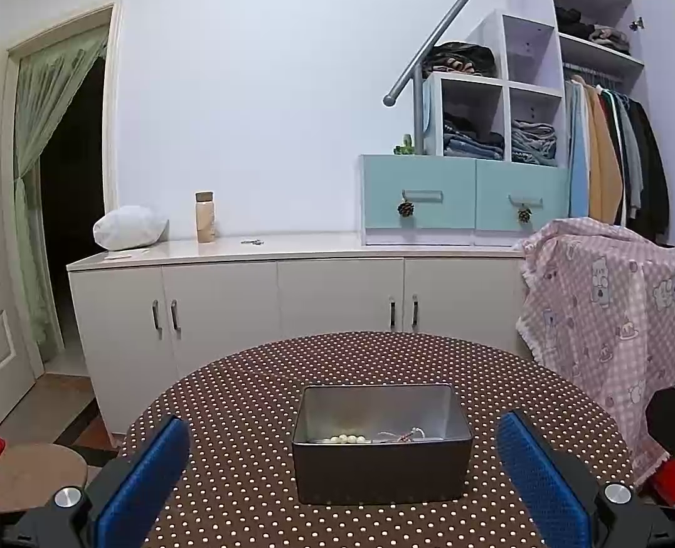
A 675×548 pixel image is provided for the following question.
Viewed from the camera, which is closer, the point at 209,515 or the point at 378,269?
the point at 209,515

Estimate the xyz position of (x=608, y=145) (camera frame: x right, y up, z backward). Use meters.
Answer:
(0.943, 0.475, -1.069)

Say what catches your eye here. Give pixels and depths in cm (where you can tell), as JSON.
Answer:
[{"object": "thin tangled chain", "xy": [403, 435]}, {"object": "pink checked cloth", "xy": [636, 307], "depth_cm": 69.1}, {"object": "dark metal box", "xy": [382, 471], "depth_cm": 26.7}, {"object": "round stool", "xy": [27, 478]}, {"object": "white low cabinet", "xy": [290, 295], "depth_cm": 114.6}]

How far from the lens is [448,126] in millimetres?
1183

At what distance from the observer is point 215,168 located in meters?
1.50

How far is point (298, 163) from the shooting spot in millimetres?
1500

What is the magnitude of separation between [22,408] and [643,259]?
2.60 metres

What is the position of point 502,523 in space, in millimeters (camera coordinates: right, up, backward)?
(132, -197, -243)

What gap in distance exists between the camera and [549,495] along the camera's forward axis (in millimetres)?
67

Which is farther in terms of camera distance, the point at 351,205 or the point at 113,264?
the point at 351,205

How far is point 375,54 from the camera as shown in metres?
1.40

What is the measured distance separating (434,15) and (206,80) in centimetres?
99.7

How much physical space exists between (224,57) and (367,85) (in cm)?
60.6

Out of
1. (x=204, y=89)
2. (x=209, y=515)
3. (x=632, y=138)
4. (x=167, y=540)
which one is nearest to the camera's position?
(x=167, y=540)

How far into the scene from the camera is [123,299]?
113.8 centimetres

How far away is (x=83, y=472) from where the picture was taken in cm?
60.1

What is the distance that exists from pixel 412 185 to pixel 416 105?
278 mm

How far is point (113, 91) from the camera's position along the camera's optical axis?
1.43 meters
